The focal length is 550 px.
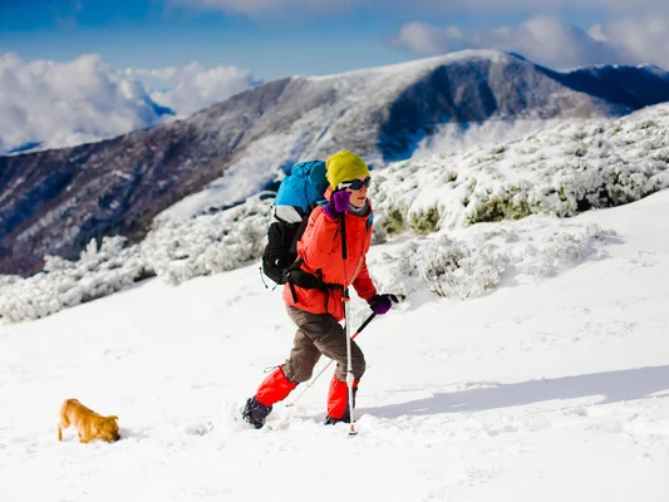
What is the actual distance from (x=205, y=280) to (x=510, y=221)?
6.03 meters

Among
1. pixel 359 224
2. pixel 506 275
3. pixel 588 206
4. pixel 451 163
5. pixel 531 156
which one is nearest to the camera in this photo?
pixel 359 224

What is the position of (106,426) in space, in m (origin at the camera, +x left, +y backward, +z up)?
(1.91, -4.65, -1.47)

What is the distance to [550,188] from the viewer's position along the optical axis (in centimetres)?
925

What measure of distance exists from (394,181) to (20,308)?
893 centimetres

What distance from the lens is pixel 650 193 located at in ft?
30.3

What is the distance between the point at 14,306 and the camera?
12228 millimetres

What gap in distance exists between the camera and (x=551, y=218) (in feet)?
28.9

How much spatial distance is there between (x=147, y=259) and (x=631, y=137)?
11.7 m

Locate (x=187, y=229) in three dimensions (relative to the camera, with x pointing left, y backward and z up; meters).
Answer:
(4.10, -15.46, 0.61)

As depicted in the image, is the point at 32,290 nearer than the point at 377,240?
No

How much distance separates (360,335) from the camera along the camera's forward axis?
673 centimetres

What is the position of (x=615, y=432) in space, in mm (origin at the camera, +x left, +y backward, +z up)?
(-1493, -2881, -963)

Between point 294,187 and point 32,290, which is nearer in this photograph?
point 294,187

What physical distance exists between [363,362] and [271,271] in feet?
3.37

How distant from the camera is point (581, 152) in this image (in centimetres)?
1107

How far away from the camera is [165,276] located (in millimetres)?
11818

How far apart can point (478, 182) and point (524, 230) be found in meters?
2.25

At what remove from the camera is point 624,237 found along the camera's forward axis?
728cm

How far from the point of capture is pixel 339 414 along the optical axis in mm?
4242

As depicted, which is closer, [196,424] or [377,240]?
[196,424]

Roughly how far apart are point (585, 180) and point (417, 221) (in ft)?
10.0

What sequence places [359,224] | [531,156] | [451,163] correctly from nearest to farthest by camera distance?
[359,224], [531,156], [451,163]
